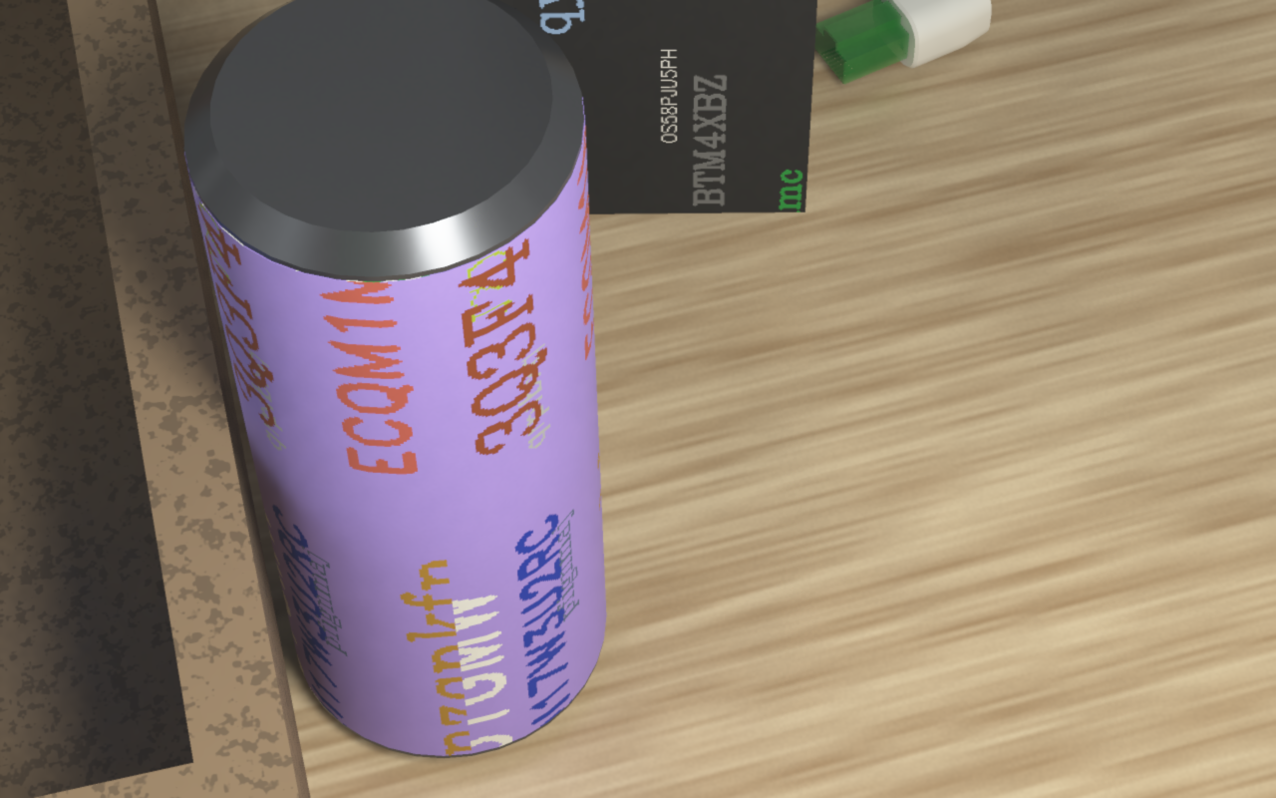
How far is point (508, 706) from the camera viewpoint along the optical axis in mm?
432

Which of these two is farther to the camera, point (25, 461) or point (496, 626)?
point (25, 461)

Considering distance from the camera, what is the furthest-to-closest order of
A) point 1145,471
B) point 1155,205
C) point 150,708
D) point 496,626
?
point 1155,205, point 1145,471, point 150,708, point 496,626

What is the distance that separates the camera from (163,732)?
44.6cm

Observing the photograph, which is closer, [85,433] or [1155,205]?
[85,433]

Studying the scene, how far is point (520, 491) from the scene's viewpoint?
0.387 meters

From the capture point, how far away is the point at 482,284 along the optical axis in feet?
1.136

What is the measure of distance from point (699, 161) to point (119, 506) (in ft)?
0.408

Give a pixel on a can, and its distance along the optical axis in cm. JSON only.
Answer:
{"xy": [414, 355], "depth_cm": 35.3}

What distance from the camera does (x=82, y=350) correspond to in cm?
49.3

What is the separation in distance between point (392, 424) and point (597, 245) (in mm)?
151

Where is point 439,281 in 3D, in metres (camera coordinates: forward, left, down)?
(0.342, 0.025, -0.015)

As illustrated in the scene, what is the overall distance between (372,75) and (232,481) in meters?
0.068

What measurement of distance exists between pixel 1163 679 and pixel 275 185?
0.189 meters

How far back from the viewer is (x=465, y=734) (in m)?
0.435

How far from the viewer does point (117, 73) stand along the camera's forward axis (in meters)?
0.436

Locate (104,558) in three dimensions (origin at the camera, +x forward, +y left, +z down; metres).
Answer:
(0.466, 0.093, 0.028)

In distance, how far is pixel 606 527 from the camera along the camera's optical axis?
47.2 cm
